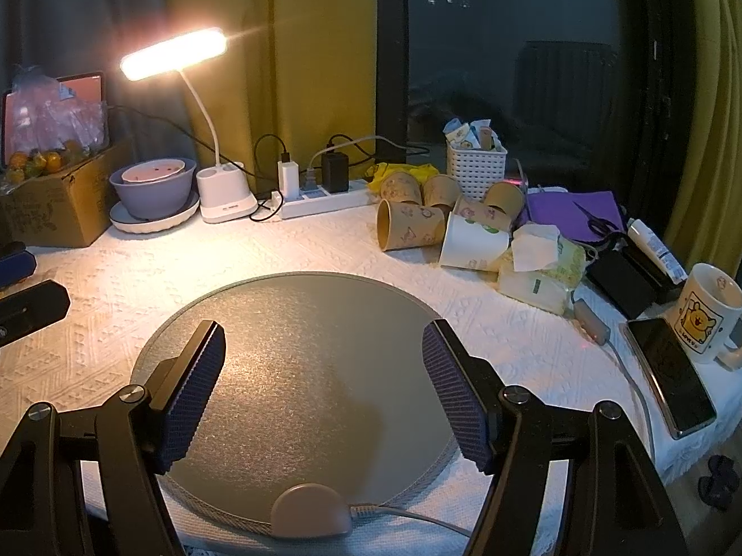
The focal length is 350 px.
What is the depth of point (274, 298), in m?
0.392
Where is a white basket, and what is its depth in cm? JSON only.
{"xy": [474, 169], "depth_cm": 54.2}
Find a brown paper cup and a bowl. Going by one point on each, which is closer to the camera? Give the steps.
Brown paper cup: pixel (402, 225), depth ≈ 44.8 cm
Bowl: pixel (151, 200), depth ≈ 53.2 cm
Comparison: 44.8 < 53.2
Closer: brown paper cup
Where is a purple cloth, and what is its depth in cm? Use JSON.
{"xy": [549, 207], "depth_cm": 49.4}
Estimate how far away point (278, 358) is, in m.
0.308
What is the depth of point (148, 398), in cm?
7.1
